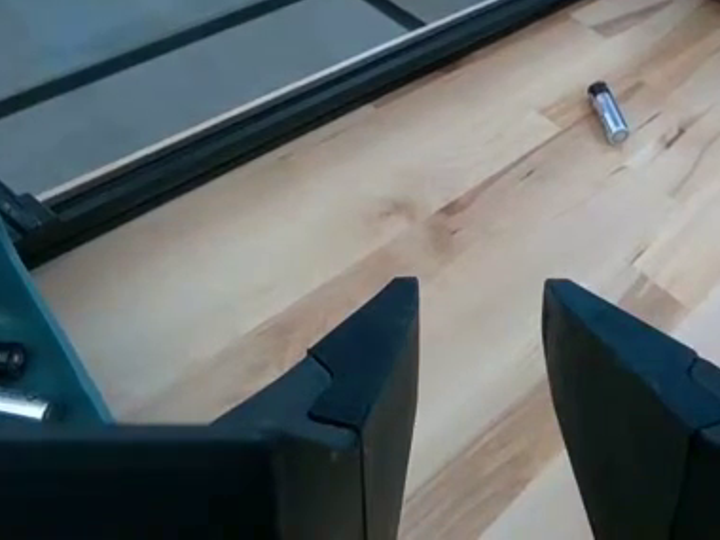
How much farther forward along the tool axis is the small dark-and-silver cylindrical battery at [607, 110] than the fingertips?
1. 14.6cm 2. 30.1cm
Answer:
2
What's the left-right separation from the fingertips to the small dark-and-silver cylindrical battery at [607, 110]?
1. 10.6cm to the right 2. 10.6cm to the left
Answer:
1
